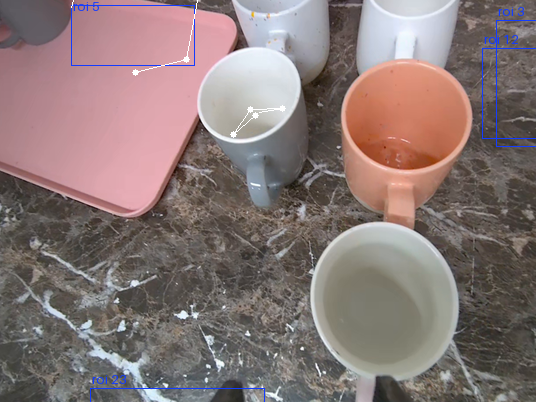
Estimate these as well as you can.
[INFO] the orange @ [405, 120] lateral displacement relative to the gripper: right: 8.9 cm
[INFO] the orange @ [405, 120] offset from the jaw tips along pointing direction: 21.2 cm
